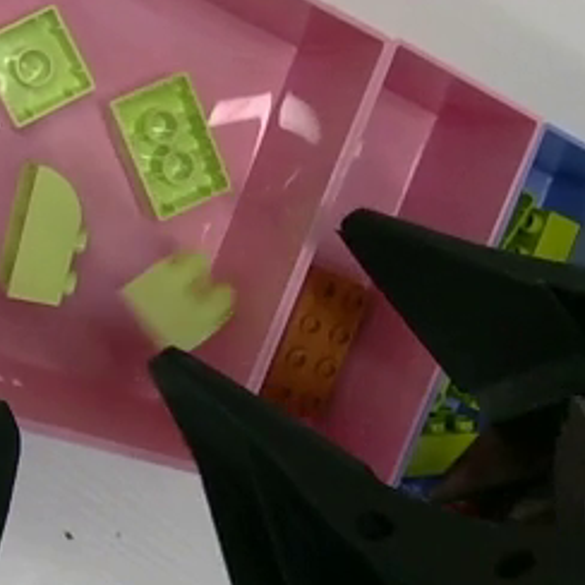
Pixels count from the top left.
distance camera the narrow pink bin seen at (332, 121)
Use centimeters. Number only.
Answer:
34.3
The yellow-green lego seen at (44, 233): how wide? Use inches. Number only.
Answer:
1.1
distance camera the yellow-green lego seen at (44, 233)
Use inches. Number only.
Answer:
13.0
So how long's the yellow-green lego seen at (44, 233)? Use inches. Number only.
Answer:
1.8
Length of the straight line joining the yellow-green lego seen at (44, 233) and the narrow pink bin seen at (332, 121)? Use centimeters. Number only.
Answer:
11.1
